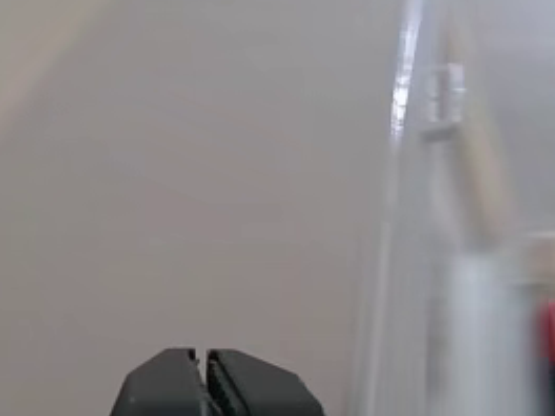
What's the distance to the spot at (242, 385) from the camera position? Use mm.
78
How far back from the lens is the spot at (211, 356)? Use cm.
9.0
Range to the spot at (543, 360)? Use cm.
22.7
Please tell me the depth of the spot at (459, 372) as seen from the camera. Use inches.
9.1
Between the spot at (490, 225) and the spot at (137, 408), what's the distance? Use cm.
23.9
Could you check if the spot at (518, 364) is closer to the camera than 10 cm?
no
